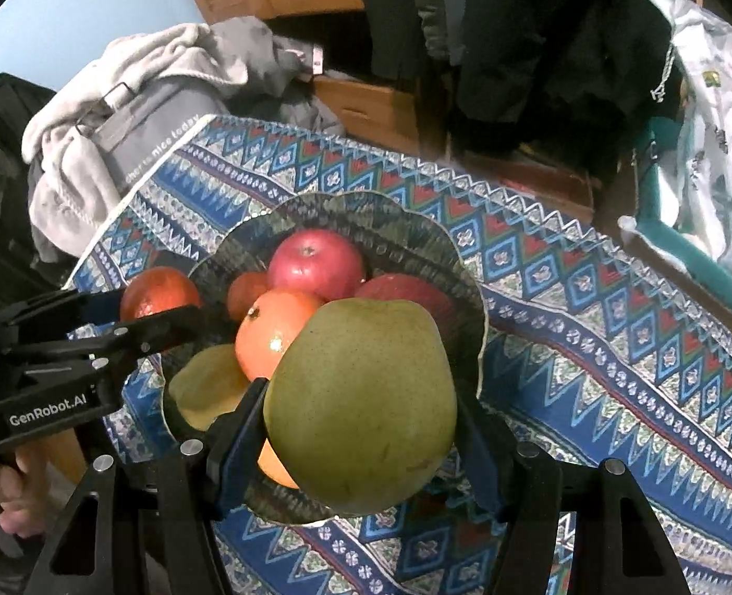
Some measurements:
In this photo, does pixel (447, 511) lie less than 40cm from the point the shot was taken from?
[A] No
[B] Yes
[B]
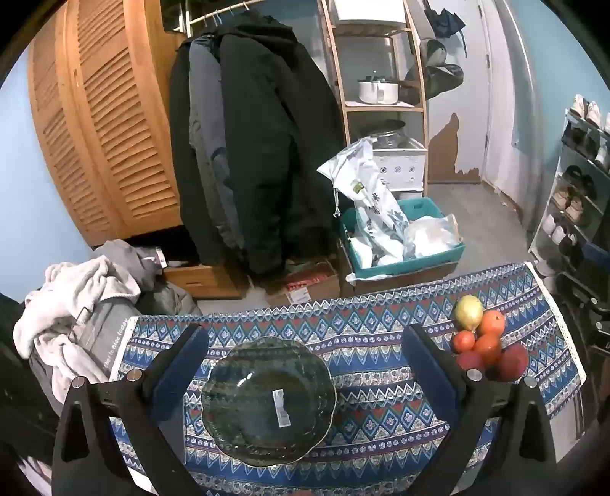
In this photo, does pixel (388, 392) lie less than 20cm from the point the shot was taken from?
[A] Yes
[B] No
[B]
